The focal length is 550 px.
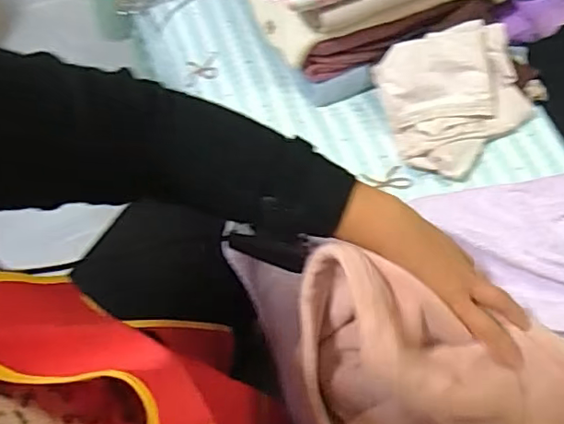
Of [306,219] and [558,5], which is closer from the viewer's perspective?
[306,219]

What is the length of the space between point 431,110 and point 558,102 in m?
0.173

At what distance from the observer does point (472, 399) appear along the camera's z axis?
420 mm

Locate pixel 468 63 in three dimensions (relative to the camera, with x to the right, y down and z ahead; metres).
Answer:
(0.229, -0.181, 0.654)

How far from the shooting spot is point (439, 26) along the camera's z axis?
2.273 feet

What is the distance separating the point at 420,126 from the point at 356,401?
13.79 inches

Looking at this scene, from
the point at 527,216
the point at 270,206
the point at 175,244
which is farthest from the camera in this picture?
the point at 175,244

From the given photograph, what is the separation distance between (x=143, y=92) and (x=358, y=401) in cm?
30.7

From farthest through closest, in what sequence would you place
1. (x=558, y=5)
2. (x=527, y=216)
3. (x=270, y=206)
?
(x=558, y=5)
(x=527, y=216)
(x=270, y=206)

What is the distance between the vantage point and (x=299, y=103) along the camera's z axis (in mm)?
719

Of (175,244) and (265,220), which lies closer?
(265,220)

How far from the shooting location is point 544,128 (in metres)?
0.676

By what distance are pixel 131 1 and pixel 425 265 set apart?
0.588 metres

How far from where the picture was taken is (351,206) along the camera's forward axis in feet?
1.463

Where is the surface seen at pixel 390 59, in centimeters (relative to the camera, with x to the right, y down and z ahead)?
(13.4, -18.5, 66.5)

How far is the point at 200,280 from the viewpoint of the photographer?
894 millimetres

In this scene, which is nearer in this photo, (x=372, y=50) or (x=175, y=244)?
(x=372, y=50)

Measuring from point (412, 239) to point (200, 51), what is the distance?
1.505 feet

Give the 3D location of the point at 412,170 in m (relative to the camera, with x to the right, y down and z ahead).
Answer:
(0.161, -0.050, 0.660)

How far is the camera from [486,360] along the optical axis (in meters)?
0.465

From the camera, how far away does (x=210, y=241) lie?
0.878 meters

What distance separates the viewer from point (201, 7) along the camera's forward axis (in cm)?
81.3

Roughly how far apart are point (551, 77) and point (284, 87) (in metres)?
0.348
